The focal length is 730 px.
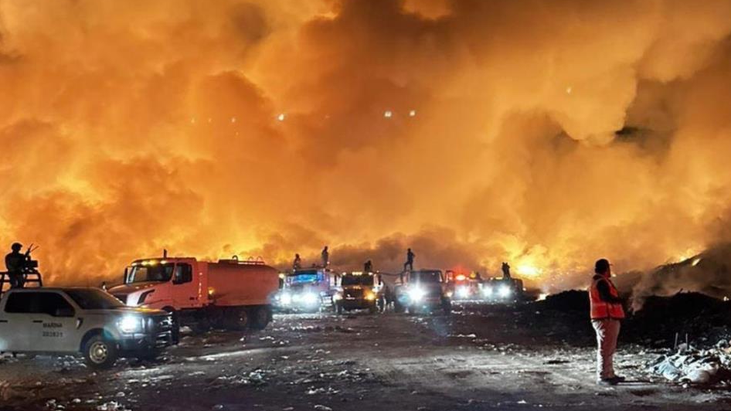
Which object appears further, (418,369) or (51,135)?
(51,135)

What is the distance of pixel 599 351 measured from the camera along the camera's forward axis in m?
9.96

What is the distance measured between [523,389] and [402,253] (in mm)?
31545

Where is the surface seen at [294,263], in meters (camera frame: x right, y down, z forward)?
(-3.54, 2.88, 36.21)

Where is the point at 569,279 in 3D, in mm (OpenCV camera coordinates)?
(11422, 4140, 41228)

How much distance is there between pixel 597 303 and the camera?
399 inches

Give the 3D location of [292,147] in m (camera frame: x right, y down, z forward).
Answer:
(-4.06, -3.20, 40.69)

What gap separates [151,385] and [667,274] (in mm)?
23640

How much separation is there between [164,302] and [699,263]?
21.0 meters

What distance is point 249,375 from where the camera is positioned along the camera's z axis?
1140 cm

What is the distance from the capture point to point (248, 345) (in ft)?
54.2

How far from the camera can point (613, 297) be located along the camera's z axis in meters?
10.1

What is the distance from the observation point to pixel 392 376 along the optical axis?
10.9m

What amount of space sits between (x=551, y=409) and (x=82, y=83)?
34689 millimetres

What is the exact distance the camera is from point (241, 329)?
20.7 m

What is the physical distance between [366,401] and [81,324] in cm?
649

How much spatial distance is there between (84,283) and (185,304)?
19071 mm

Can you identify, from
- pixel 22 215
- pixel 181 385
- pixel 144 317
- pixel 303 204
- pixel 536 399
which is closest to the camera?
pixel 536 399

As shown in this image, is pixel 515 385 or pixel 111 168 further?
pixel 111 168

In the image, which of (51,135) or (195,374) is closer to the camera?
(195,374)

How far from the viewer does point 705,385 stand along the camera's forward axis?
367 inches

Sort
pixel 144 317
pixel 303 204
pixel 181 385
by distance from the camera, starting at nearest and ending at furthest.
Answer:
1. pixel 181 385
2. pixel 144 317
3. pixel 303 204

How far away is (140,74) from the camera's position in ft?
127
